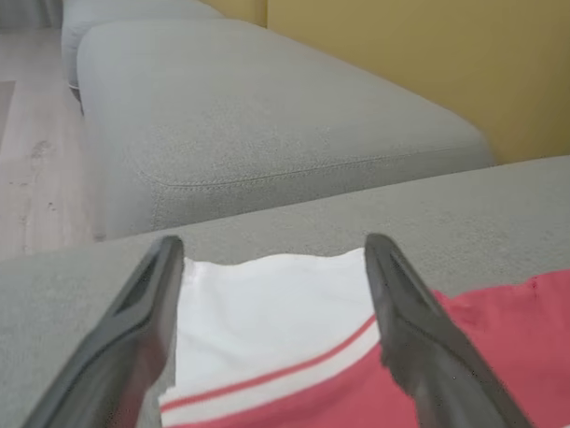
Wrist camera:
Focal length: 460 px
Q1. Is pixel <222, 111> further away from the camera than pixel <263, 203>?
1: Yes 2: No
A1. 1

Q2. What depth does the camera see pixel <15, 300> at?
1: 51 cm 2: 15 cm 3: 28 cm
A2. 3

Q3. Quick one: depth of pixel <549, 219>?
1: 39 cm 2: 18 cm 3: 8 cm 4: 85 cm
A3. 1

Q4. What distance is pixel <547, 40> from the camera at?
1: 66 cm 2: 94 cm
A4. 1

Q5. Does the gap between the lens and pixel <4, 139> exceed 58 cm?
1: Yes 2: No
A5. 1

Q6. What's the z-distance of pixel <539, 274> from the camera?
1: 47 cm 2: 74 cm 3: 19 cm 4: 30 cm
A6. 4

